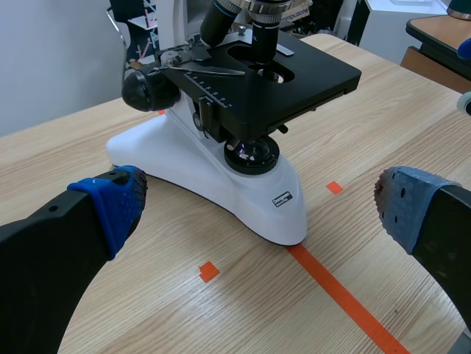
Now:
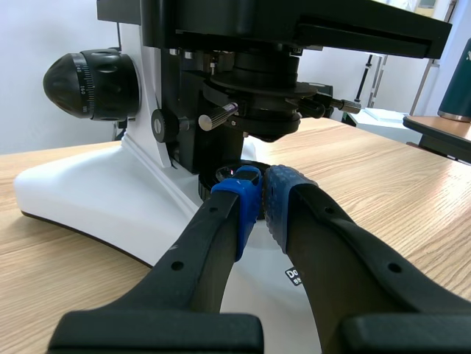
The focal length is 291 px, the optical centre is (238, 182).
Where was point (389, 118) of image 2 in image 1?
[409, 0]
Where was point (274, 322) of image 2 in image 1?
[266, 223]
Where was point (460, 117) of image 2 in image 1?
[467, 16]
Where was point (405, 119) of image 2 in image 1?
[408, 24]
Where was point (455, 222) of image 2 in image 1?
[403, 147]
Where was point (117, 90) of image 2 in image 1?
[166, 94]
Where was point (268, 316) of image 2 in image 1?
[263, 221]
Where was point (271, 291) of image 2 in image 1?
[264, 210]
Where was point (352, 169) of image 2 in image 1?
[337, 101]
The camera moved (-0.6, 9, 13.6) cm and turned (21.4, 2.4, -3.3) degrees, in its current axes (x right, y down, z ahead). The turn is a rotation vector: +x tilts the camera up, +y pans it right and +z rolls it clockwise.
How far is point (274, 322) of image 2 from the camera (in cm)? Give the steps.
Match in image 1: (266, 223)
Lens distortion: small
Corrected for the turn = (266, 223) rotated by (-21.4, -2.4, 3.3) degrees = (250, 347)
Parallax in y = 347 − 322 = 25 px
Pixels from centre = 347 − 182 = 165 px
Depth = (focal length × move down − pixels from centre × move ahead) ÷ parallax = (291 × 9 − 165 × 13.6) ÷ 25 = (2619 − 2244) ÷ 25 = 375 ÷ 25 = 15.0 cm
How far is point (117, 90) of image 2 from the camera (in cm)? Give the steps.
Match in image 1: (166, 94)
Lens distortion: small
Corrected for the turn = (166, 94) rotated by (-21.4, -2.4, 3.3) degrees = (158, 201)
Parallax in y = 201 − 90 = 111 px
Pixels from centre = 201 − 182 = 19 px
Depth = (focal length × move down − pixels from centre × move ahead) ÷ parallax = (291 × 9 − 19 × 13.6) ÷ 111 = (2619 − 258.4) ÷ 111 = 2360.6 ÷ 111 = 21.3 cm
